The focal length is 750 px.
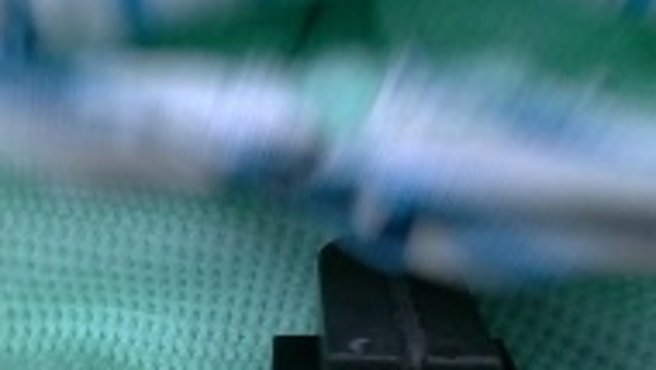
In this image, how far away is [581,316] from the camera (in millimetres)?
96

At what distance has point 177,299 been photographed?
0.096 meters

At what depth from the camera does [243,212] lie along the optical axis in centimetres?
10.0

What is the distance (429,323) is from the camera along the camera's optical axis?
7.9 centimetres

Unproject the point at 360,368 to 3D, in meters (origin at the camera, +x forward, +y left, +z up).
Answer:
(0.073, -0.003, -0.018)

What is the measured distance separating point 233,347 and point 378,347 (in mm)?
26

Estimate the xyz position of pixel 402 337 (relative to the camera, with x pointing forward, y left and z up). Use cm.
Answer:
(7.6, -0.8, -1.6)

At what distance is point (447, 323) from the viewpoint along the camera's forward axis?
7.9 cm

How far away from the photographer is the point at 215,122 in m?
0.067

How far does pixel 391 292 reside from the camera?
0.085 meters

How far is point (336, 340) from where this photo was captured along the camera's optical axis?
0.249 ft

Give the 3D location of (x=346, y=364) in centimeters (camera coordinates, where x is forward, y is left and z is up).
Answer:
(7.3, -0.2, -1.8)

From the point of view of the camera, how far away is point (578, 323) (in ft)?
0.316
